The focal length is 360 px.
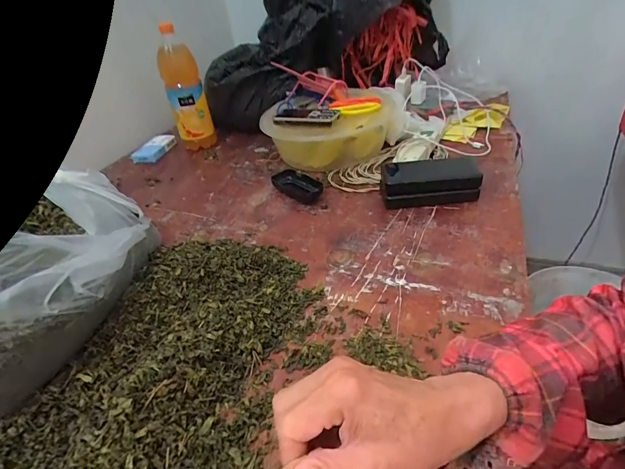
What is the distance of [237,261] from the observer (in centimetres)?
49.4

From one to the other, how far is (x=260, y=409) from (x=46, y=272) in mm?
238

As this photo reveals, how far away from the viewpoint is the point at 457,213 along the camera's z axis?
0.58 m

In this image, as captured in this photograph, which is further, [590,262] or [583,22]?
[590,262]

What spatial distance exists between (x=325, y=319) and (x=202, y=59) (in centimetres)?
149.9

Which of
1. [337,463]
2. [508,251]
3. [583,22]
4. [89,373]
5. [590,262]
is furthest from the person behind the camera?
[590,262]

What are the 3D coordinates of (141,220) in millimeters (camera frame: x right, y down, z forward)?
(-237, -19, 503)

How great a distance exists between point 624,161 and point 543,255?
0.47 metres

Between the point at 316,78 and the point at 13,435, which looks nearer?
the point at 13,435

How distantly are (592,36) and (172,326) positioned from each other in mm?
926

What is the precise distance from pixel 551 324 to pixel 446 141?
53.7 centimetres

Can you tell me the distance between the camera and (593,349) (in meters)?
0.29

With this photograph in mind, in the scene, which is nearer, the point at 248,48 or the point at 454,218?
the point at 454,218

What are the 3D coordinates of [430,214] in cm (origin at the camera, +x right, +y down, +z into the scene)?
(19.0, -3.1, 58.4)

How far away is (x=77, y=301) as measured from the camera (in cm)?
34.4

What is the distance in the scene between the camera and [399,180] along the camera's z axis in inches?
22.98

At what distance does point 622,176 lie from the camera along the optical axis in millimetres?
1067

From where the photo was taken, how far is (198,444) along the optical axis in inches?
13.06

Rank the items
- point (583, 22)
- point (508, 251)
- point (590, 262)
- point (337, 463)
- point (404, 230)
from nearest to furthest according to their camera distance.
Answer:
point (337, 463)
point (508, 251)
point (404, 230)
point (583, 22)
point (590, 262)

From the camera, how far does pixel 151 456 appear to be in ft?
1.02

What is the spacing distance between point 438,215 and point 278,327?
12.40 inches

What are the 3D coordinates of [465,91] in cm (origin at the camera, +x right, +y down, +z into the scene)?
(38.6, -36.0, 91.2)

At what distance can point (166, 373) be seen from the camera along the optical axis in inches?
14.02
